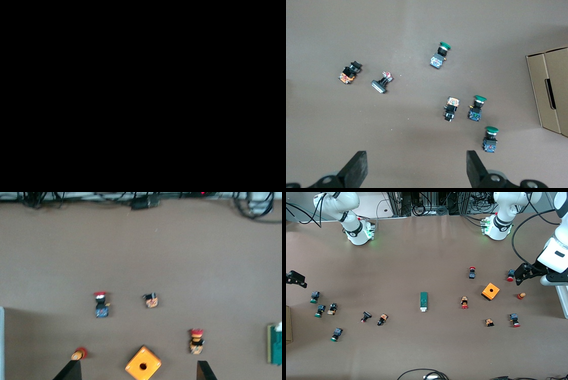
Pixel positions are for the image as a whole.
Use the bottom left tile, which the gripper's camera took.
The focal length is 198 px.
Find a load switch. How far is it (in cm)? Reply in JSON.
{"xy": [279, 343], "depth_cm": 59.9}
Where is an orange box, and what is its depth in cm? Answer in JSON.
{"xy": [143, 365], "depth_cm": 57.6}
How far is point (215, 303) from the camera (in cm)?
63.7
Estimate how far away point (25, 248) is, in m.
0.629
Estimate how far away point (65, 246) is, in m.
0.631
